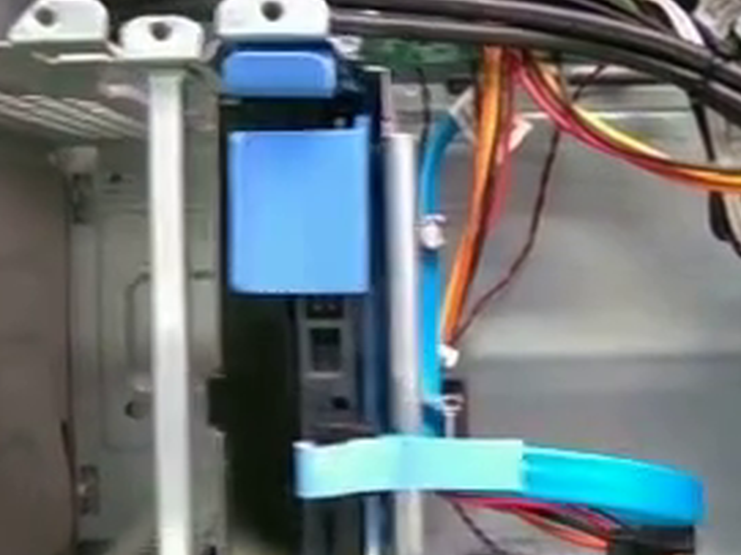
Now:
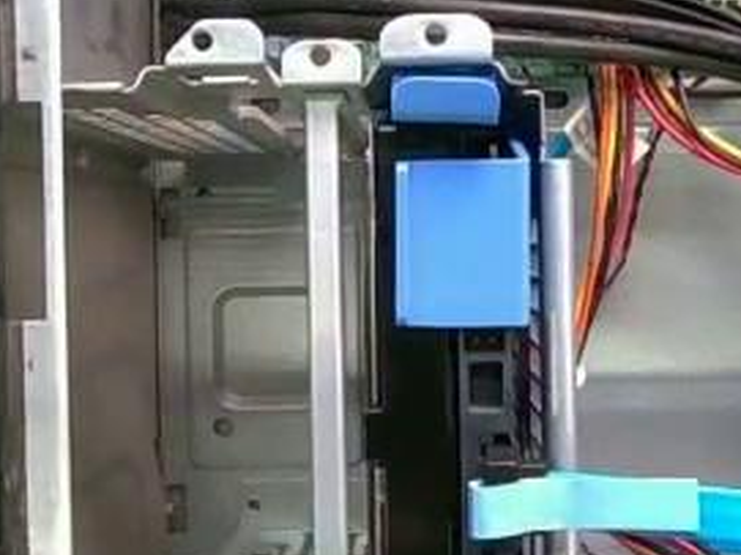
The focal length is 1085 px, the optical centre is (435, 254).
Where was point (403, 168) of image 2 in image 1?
[237, 138]
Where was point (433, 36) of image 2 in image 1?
[269, 13]
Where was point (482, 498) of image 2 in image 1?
[311, 459]
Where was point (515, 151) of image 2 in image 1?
[356, 124]
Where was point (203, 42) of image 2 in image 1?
[46, 18]
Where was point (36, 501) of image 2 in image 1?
out of view
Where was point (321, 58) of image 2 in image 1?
[161, 34]
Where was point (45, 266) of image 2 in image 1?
out of view
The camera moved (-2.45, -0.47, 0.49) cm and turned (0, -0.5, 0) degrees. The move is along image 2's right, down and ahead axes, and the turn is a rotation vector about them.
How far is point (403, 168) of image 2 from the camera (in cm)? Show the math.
Match in image 1: (237, 138)
Lens distortion: small
With the camera's turn undone = (237, 138) rotated by (0, 0.5, 0) degrees = (247, 138)
Disparity in x = 247 - 403 = -156 px
Pixels from centre = 247 - 435 = -188 px
Depth = (focal length * move right - pixels from centre * move ahead) / disparity = (1085 * (-2.45) - (-188) * 0.49) / (-156) = (-2658.25 - (-92.12)) / (-156) = -2566.13 / (-156) = 16.4 cm
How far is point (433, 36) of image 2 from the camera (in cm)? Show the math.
Match in image 1: (269, 13)
Lens distortion: small
With the camera's turn undone = (269, 13) rotated by (0, 0.5, 0) degrees = (279, 13)
Disparity in x = 279 - 433 = -154 px
Pixels from centre = 279 - 435 = -156 px
Depth = (focal length * move right - pixels from centre * move ahead) / disparity = (1085 * (-2.45) - (-156) * 0.49) / (-154) = (-2658.25 - (-76.44)) / (-154) = -2581.81 / (-154) = 16.8 cm
